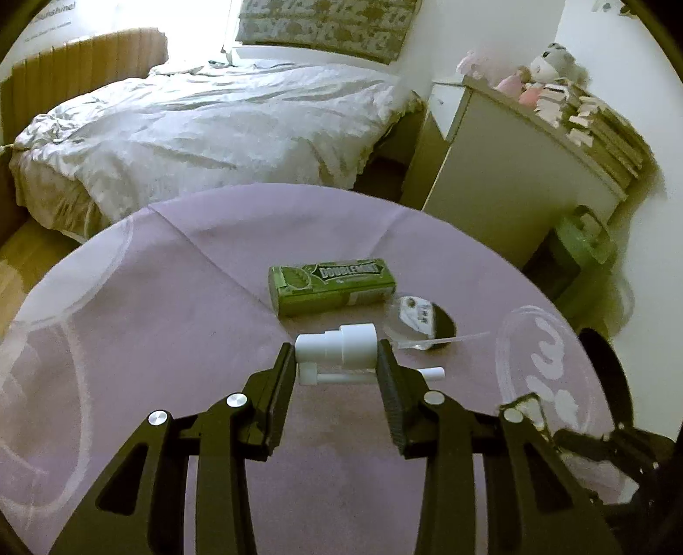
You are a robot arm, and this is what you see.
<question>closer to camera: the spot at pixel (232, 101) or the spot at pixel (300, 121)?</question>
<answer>spot at pixel (300, 121)</answer>
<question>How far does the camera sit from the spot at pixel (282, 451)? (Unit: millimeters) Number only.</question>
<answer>109</answer>
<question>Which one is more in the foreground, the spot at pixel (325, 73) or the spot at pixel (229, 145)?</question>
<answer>spot at pixel (229, 145)</answer>
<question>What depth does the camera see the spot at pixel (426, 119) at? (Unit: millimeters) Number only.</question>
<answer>1141</answer>
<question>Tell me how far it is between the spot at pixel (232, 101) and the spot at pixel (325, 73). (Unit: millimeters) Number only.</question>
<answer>628</answer>
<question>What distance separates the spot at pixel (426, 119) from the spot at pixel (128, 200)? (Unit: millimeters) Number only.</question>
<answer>1314</answer>
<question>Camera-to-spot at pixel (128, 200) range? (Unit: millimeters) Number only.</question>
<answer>327</answer>
